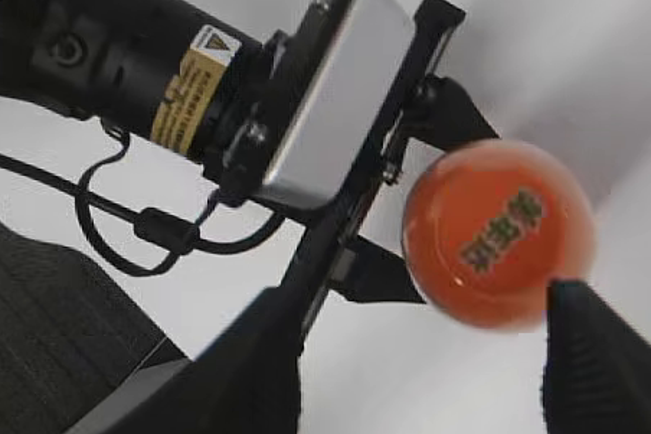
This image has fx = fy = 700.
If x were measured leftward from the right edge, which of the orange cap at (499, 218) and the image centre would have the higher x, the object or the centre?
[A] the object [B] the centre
B
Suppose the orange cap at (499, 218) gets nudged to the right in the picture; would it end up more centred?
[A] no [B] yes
A
